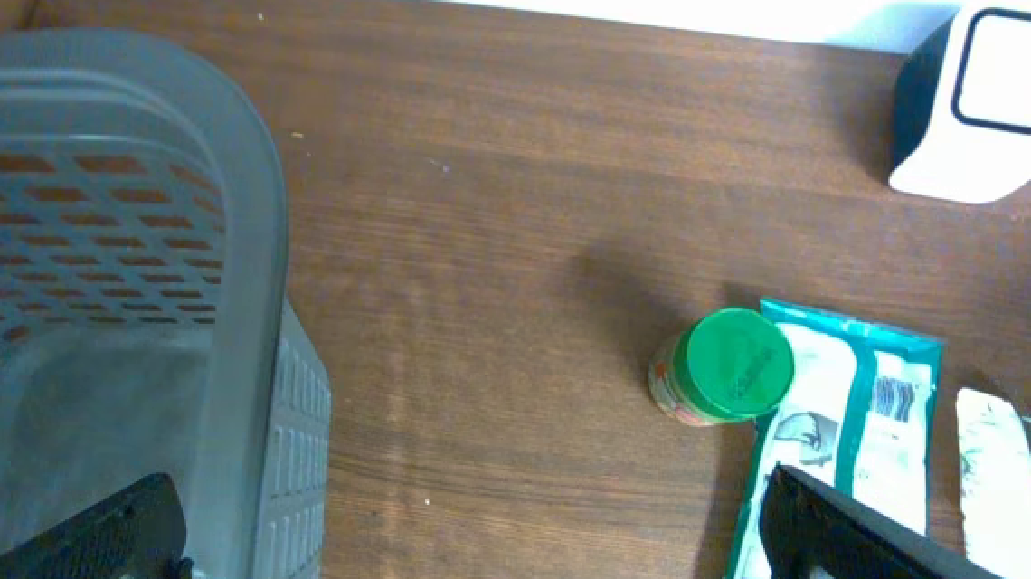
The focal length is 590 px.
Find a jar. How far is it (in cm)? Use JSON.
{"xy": [720, 373], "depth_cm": 35.4}
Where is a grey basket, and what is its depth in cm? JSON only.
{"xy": [105, 357], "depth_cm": 41.2}
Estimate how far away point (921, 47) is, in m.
0.465
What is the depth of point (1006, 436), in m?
0.411
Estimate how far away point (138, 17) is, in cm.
52.4
